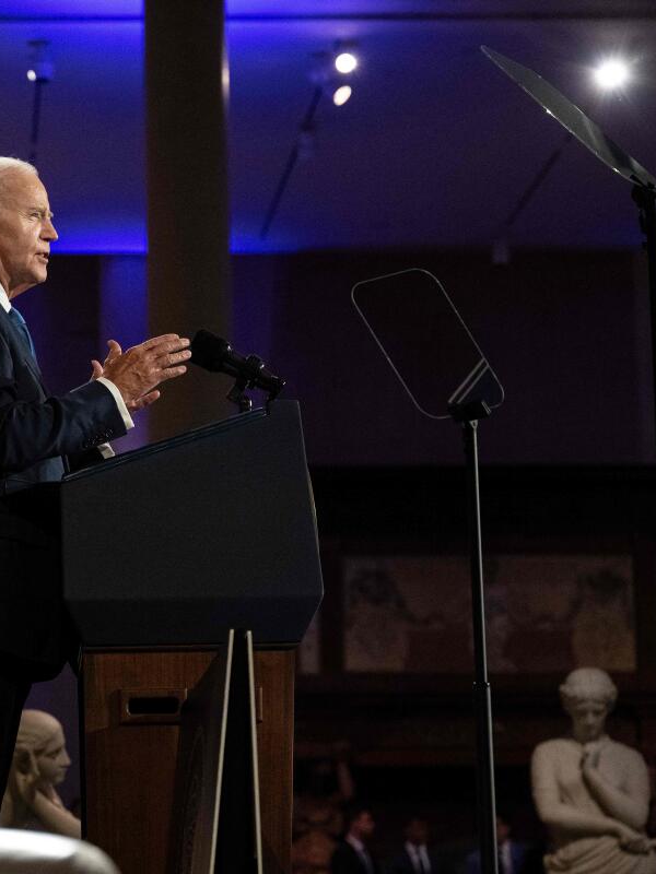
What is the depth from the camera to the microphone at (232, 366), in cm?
575.0
